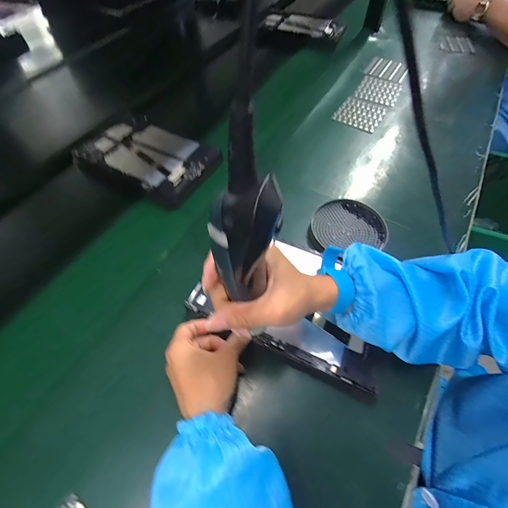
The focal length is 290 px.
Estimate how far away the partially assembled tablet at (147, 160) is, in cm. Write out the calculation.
Endpoints: (72, 152), (222, 159)
Actual size ≈ 28.0 cm
Size in pixels = √((222 - 72)² + (159 - 152)²) = 150 px
Depth = focal length × actual size / size in pixels = 290 × 28.0 / 150 = 54.1 cm
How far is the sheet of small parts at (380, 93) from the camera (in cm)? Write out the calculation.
Endpoints: (358, 85), (398, 97)
Actual size ≈ 9.7 cm
Size in pixels = √((398 - 358)² + (97 - 85)²) = 42 px
Depth = focal length × actual size / size in pixels = 290 × 9.7 / 42 = 67.0 cm
